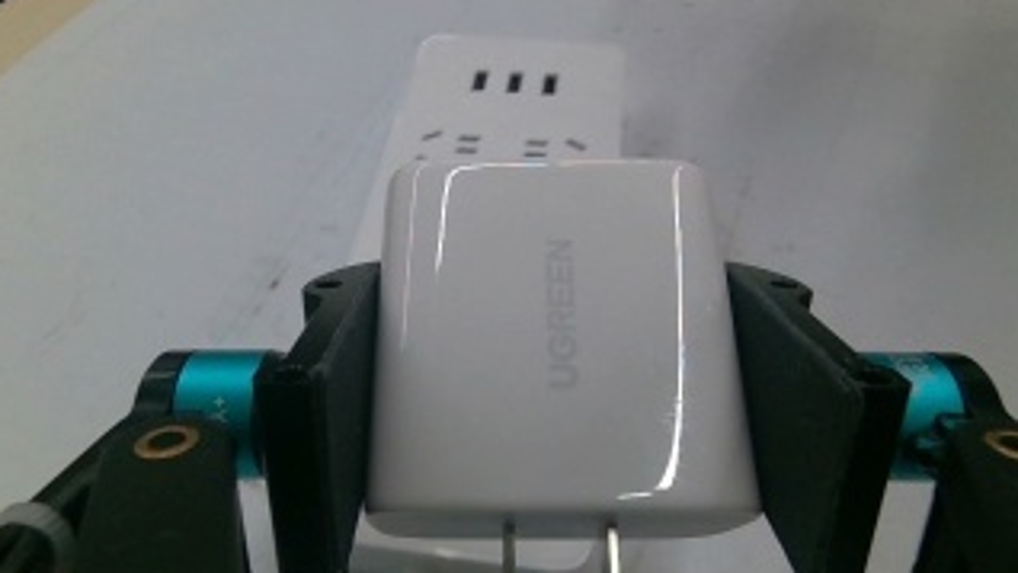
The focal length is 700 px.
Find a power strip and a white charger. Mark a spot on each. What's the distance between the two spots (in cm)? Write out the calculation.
Power strip: pixel (513, 100), depth ≈ 27.2 cm
White charger: pixel (558, 414), depth ≈ 7.7 cm
Offset in the image plane ≈ 9.4 cm
Depth offset = 27.2 - 7.7 = 19.5 cm
Straight-line distance = sqrt(offset in the image plane^2 + depth offset^2) = sqrt(9.4^2 + 19.5^2) = 21.6 cm
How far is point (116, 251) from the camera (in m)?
0.277
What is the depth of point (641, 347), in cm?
8.0
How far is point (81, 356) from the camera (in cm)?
24.8
